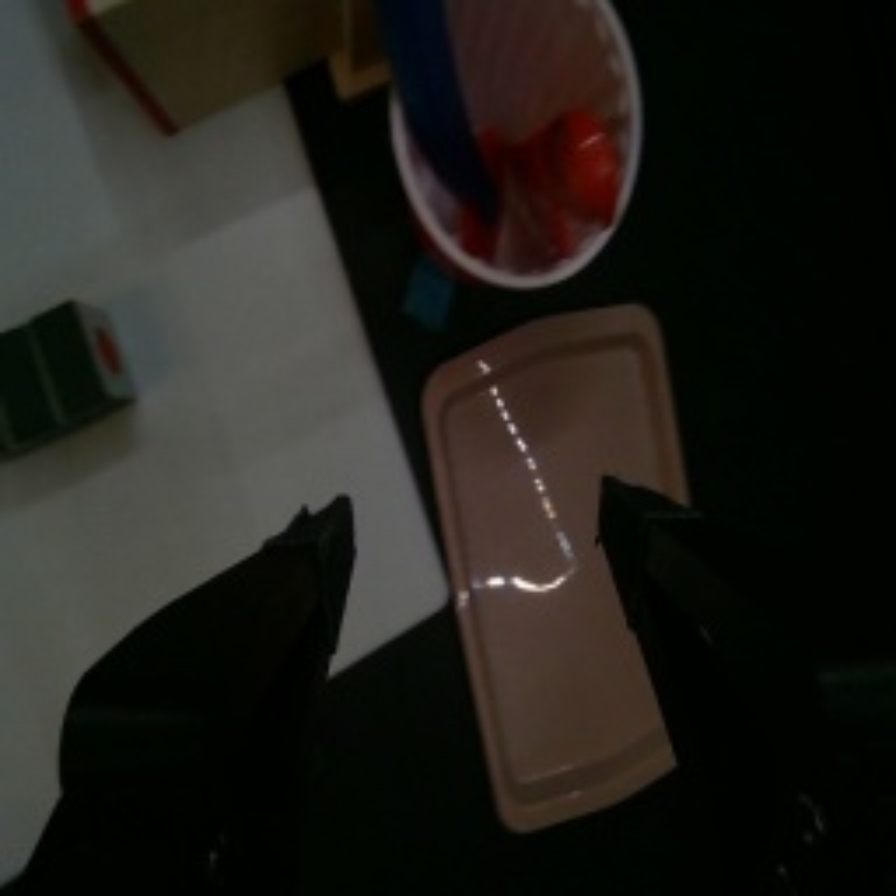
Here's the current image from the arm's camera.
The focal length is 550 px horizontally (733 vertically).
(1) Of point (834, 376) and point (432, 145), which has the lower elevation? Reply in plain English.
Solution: Point (834, 376) is lower.
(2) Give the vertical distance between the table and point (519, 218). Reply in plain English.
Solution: Its height is 1.9 inches.
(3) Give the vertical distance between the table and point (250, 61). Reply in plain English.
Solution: Its height is 1.1 inches.
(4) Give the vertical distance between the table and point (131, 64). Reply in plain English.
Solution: Its height is 2.4 inches.
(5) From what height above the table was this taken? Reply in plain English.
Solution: The camera is at 12.6 inches.
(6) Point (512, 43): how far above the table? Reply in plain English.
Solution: It's 2.3 inches up.
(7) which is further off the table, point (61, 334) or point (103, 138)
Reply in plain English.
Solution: Point (61, 334) is higher.
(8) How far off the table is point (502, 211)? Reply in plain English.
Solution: Its height is 1.5 inches.
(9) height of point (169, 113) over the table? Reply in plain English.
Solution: It's 0.7 inches up.
